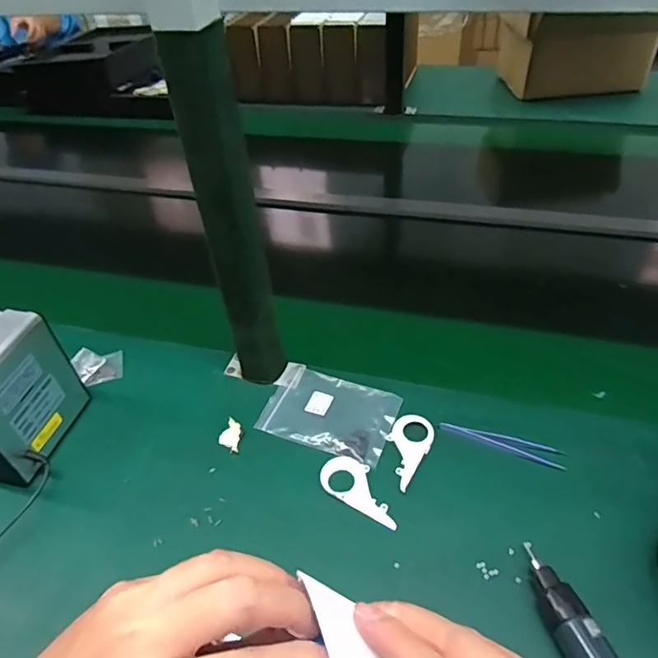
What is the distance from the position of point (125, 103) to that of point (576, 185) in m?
1.322

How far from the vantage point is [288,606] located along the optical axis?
23.0 centimetres

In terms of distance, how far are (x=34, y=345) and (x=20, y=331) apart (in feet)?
0.065

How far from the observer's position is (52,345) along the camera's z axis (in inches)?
22.61

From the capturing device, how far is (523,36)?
123.7 cm

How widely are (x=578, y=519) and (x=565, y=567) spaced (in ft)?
0.159

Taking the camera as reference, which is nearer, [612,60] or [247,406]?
[247,406]

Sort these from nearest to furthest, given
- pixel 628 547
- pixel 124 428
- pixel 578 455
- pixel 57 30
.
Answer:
pixel 628 547
pixel 578 455
pixel 124 428
pixel 57 30

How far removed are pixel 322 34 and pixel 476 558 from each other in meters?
1.280

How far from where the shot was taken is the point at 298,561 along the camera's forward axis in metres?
0.485

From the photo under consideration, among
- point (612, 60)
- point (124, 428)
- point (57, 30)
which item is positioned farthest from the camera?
point (57, 30)

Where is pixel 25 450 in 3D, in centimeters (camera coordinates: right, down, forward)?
(-32.7, 13.1, 55.3)

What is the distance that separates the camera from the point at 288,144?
4.374 ft

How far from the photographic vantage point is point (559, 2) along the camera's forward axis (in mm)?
337

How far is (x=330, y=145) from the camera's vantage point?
53.99 inches

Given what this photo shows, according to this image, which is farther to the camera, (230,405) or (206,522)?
(230,405)

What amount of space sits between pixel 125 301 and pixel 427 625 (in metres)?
0.646

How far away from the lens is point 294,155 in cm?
136.5

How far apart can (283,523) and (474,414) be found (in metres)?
0.250

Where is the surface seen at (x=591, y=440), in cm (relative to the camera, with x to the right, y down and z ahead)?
(28.5, 12.1, 55.6)

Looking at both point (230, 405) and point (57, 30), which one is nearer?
point (230, 405)

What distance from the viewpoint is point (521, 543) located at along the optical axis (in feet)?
1.592

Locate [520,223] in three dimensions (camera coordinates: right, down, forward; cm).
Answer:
(35.3, -19.5, 94.8)
